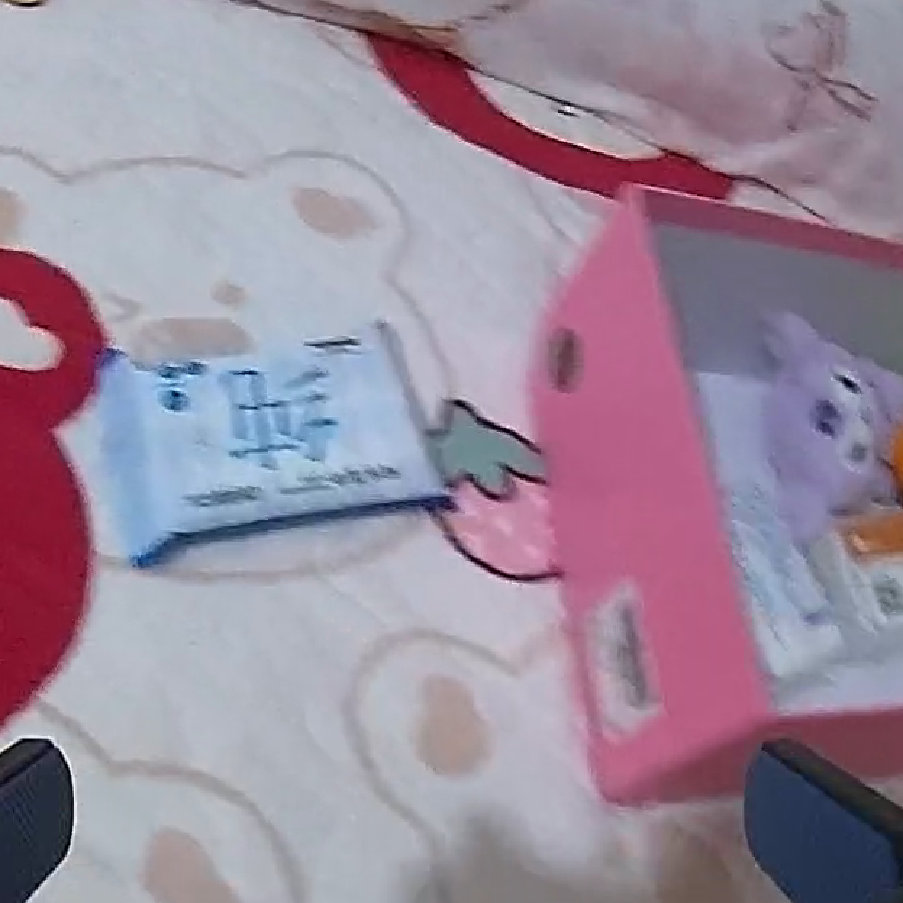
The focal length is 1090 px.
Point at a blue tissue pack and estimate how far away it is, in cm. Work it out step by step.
Position in the image: (273, 439)
Edges: (91, 467), (419, 402)
Apparent size = sqrt((419 - 91)^2 + (467 - 402)^2) = 334 px
True size: about 12.8 cm
Depth = focal length * true size / apparent size = 1090 * 12.8 / 334 = 41.8 cm
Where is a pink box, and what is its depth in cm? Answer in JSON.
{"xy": [610, 505], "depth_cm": 38.4}
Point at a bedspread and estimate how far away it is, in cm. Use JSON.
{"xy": [241, 766], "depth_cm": 34.9}
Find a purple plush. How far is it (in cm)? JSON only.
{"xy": [828, 425], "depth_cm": 45.4}
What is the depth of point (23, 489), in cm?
37.3
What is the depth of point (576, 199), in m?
0.522
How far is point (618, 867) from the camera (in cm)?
36.6
